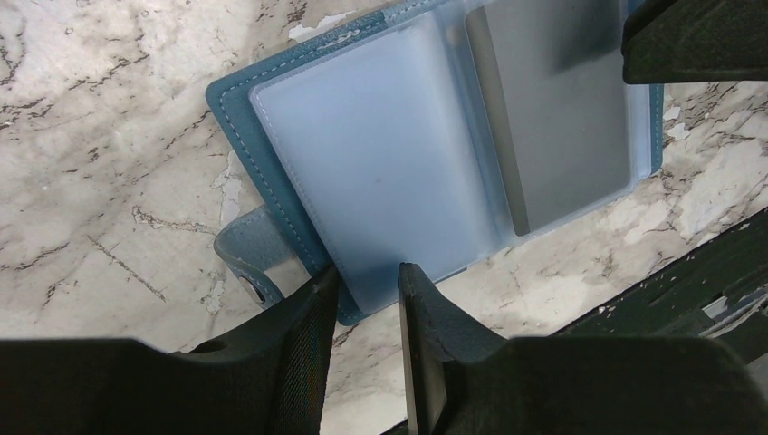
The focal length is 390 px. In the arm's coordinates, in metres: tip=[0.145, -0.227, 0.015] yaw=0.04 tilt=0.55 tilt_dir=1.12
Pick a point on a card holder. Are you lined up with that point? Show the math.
Card holder: at (393, 131)
Where the gripper would land: (368, 271)
Gap right in the picture ≈ 0.008 m
Gap up in the picture ≈ 0.053 m
Picture right, in the arm's axes = (cos(yaw), sin(yaw)) = (cos(0.04), sin(0.04)) = (0.999, 0.040)
Picture up, in the arm's axes = (-sin(yaw), cos(yaw)) = (-0.040, 0.999)
Move = gap right × picture right + gap up × picture up = 0.008 × (0.999, 0.040) + 0.053 × (-0.040, 0.999) = (0.006, 0.053) m
Target = tip + move = (0.145, -0.227) + (0.006, 0.053) = (0.151, -0.174) m
Distance to move = √(0.006² + 0.053²) = 0.053 m
Lined up (within 0.02 m)? 0.053 ≥ 0.02, so no
